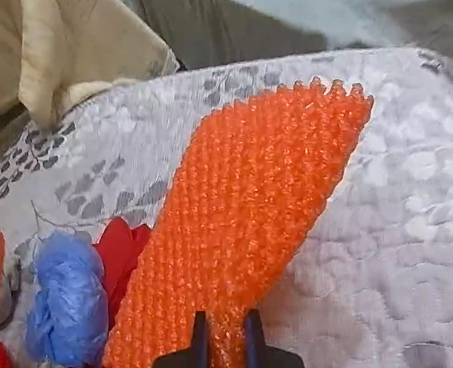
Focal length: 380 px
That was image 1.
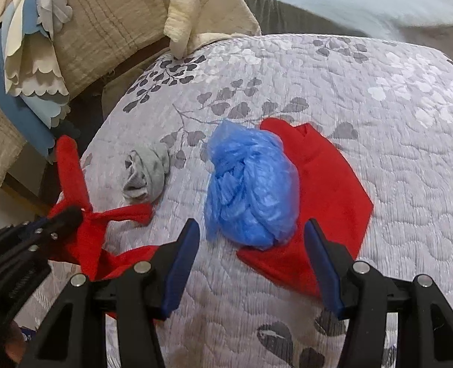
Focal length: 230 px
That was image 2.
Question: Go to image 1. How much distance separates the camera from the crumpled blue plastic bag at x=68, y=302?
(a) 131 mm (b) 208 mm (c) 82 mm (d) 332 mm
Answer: (b)

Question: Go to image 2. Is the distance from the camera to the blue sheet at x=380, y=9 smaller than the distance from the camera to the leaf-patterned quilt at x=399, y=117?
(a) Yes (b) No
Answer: (b)

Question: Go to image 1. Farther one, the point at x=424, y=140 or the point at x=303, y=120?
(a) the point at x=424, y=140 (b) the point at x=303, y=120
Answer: (a)

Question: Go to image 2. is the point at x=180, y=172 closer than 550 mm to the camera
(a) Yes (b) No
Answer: (a)

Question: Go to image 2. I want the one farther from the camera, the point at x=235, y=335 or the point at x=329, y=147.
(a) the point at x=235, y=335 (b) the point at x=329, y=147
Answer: (b)

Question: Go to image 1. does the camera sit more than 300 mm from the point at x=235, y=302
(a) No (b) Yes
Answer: (a)

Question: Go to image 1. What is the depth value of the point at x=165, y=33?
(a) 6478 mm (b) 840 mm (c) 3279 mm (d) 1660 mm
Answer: (d)

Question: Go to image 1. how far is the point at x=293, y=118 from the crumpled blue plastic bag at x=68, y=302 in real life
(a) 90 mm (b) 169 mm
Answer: (b)

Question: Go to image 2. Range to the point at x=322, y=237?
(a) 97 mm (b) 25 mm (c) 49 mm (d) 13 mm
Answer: (a)

